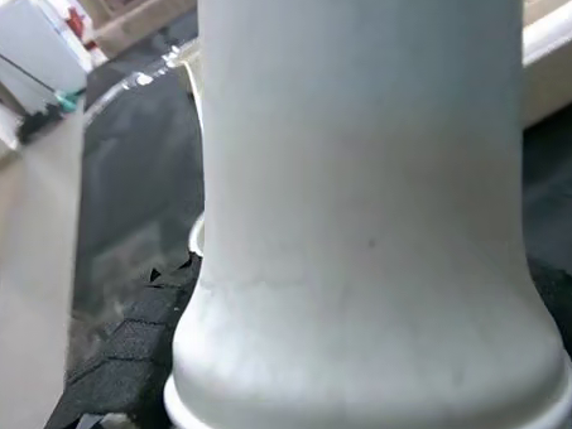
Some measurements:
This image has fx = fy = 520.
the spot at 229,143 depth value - 2.5 in
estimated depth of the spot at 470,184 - 2.4 in
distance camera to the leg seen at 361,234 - 2.2 in
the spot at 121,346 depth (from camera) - 2.8 in
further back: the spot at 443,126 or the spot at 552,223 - the spot at 552,223
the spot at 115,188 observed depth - 17.5 in
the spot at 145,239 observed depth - 14.0 in
